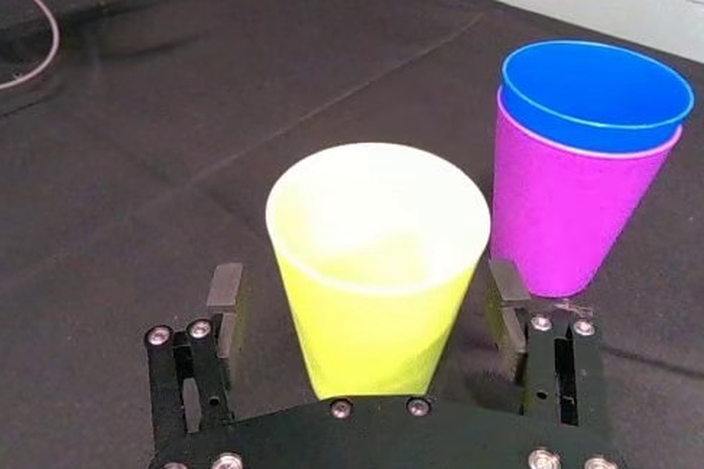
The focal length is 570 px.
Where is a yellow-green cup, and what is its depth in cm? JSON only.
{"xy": [378, 225], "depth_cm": 19.5}
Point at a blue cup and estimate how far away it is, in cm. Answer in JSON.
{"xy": [590, 95], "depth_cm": 23.4}
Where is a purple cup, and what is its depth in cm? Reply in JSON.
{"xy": [564, 201], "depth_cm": 20.1}
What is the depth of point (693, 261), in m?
0.256
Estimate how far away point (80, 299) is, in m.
0.242
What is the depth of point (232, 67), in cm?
41.1
